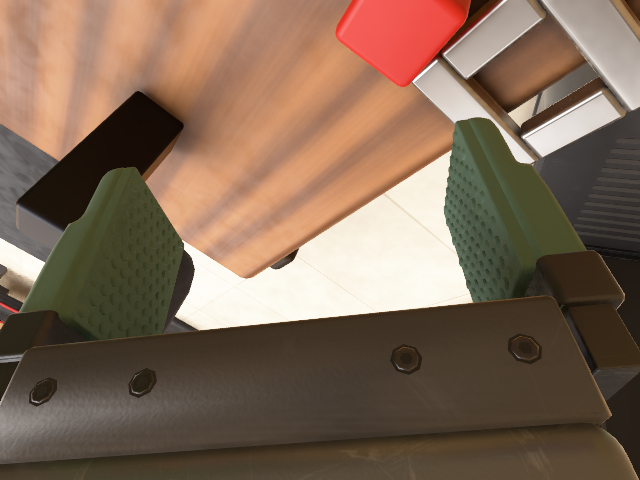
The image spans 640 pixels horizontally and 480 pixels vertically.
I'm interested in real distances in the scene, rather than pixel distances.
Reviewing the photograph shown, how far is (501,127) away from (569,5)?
0.216 ft

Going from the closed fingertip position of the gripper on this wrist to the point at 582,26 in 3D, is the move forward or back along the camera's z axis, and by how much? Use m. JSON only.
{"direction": "forward", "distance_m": 0.048}

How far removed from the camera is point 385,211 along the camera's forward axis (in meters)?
1.378

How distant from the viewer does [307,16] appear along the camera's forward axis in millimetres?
229

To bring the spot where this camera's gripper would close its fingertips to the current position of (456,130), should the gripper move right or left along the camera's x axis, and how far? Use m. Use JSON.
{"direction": "right", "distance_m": 0.045}

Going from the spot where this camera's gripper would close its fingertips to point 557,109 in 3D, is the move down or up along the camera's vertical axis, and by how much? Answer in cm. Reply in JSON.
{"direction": "up", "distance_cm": 5.4}

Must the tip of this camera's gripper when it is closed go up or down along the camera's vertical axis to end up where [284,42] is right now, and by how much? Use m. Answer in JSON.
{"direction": "up", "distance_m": 0.106}

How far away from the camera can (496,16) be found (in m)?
0.186

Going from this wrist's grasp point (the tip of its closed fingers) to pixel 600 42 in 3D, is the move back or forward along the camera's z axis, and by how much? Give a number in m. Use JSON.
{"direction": "forward", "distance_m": 0.051}

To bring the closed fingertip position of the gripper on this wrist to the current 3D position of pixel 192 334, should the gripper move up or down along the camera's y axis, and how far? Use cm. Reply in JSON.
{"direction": "down", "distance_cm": 3.3}

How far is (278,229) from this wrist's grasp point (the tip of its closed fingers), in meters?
0.272

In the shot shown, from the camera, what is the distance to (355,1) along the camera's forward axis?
0.174m

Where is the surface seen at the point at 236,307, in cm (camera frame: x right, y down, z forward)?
(-51.0, 41.3, 243.0)

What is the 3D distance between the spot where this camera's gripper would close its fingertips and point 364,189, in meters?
0.196

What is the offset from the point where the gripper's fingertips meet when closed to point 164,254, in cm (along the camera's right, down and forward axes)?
(-4.5, 2.1, 0.2)

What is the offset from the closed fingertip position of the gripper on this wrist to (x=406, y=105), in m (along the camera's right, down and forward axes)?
(0.061, -0.069, 0.122)

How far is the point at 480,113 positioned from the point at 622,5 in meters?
0.073

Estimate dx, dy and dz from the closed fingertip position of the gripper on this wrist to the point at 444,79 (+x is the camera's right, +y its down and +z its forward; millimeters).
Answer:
(74, -71, 86)

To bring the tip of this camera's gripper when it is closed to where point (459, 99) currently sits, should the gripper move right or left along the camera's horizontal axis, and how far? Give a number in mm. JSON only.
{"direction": "right", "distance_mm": 84}

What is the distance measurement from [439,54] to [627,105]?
3.78 inches
